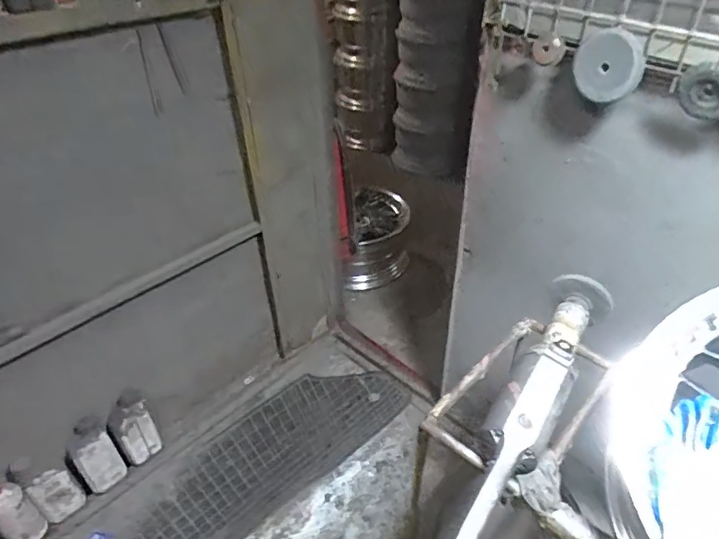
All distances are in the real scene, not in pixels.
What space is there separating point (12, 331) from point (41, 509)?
1.475 feet

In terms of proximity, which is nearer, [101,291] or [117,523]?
[101,291]

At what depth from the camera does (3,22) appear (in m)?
0.883

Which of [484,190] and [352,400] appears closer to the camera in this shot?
[484,190]

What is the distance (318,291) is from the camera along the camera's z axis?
6.795ft

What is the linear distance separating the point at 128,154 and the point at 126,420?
655mm

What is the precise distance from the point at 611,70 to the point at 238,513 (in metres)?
1.308

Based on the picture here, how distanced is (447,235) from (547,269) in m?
1.003

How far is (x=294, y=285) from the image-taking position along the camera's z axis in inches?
79.86

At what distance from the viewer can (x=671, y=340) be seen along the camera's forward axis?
0.621m

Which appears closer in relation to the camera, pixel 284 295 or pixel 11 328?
pixel 11 328

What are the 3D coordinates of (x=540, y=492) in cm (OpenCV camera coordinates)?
(23.3, 28.6, 63.2)

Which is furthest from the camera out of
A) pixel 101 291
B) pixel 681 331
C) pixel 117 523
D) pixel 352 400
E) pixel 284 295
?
pixel 284 295

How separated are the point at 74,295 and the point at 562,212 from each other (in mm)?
1040

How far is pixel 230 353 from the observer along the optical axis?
4.601 feet

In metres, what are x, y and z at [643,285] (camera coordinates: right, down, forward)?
(0.544, 0.030, 0.939)

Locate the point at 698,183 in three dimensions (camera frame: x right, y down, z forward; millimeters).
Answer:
(577, -146, 833)

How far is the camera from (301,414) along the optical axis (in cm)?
157.5

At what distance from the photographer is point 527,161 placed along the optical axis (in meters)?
1.000

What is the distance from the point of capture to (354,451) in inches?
58.04

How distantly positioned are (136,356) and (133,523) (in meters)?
0.429

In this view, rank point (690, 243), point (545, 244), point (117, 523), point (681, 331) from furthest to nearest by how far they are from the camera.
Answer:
point (117, 523)
point (545, 244)
point (690, 243)
point (681, 331)

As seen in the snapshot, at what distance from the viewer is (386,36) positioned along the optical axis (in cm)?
271.0
